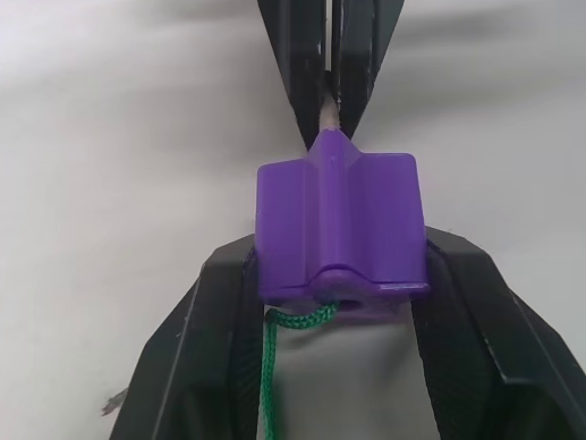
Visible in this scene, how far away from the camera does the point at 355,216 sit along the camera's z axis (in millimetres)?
80

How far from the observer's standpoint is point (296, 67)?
9.7 cm

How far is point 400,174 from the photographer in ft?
0.289

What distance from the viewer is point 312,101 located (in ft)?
0.339

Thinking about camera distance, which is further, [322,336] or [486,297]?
[322,336]

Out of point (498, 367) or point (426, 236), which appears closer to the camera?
point (498, 367)

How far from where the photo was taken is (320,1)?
9.3cm

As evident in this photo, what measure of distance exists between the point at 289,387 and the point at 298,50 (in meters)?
0.072

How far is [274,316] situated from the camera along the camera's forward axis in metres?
0.092

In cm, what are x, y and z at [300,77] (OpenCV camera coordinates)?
(0.2, -3.2, 10.1)

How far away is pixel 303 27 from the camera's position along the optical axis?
9.4 cm

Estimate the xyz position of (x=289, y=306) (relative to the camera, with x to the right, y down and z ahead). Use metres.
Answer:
(-0.001, 0.017, 0.088)

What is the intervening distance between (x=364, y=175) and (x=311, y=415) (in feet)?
0.164

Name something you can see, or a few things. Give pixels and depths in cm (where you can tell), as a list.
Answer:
- green lace (269, 387)
- purple block (340, 221): 7.7 cm

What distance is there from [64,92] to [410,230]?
0.127 m

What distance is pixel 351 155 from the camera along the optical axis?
0.283 ft

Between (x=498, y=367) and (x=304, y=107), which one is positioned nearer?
(x=498, y=367)
